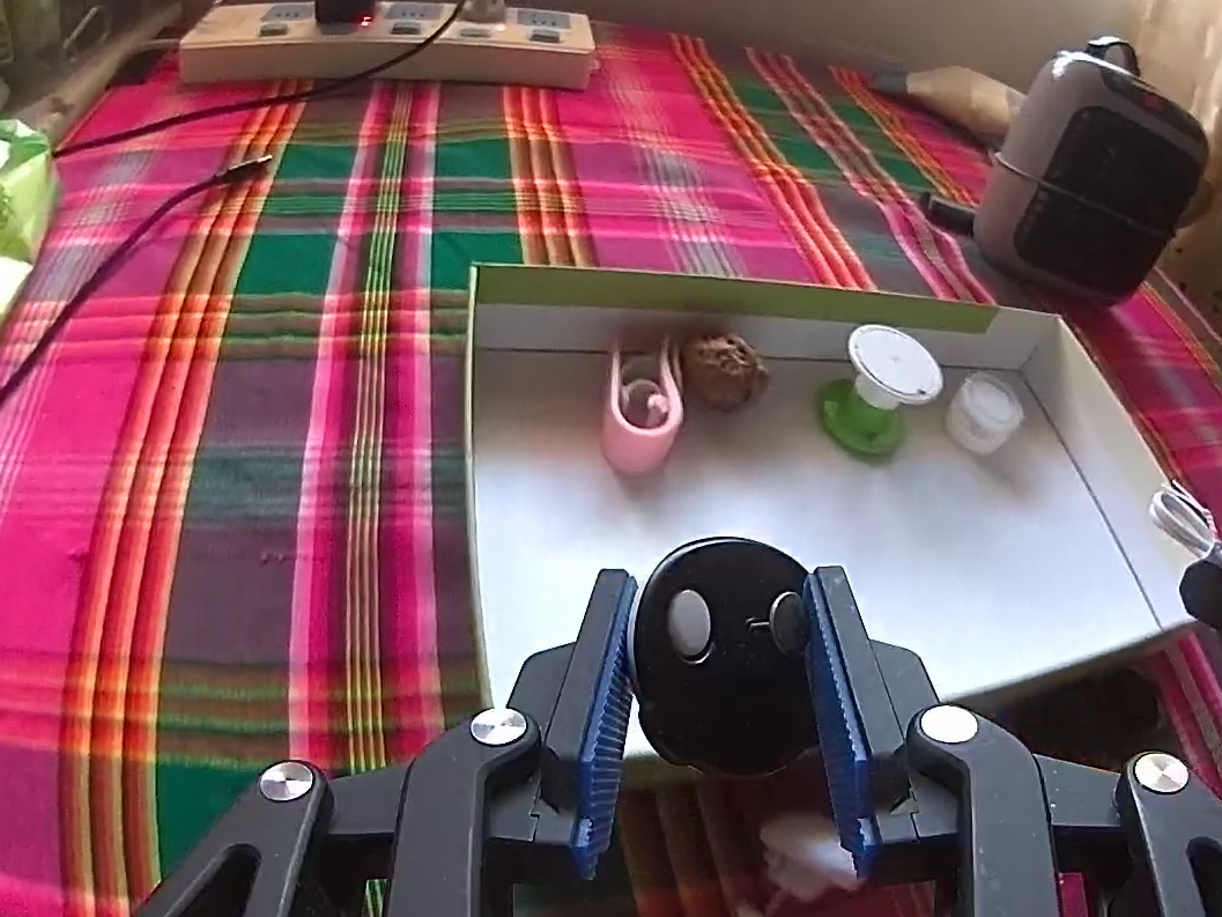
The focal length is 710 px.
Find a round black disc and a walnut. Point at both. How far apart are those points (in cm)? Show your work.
Round black disc: at (719, 670), depth ~ 10.8 cm
Walnut: at (725, 369), depth ~ 21.9 cm
Offset in the image plane ~ 5.3 cm
Depth offset = 21.9 - 10.8 = 11.1 cm
Distance = sqrt(offset in the image plane**2 + depth offset**2) = sqrt(5.3**2 + 11.1**2) = 12.3 cm
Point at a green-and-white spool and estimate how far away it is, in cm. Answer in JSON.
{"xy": [875, 392], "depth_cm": 23.2}
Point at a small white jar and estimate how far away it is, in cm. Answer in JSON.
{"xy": [985, 412], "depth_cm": 25.3}
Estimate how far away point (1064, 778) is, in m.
0.069
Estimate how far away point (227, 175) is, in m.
0.242
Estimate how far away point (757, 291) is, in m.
0.236
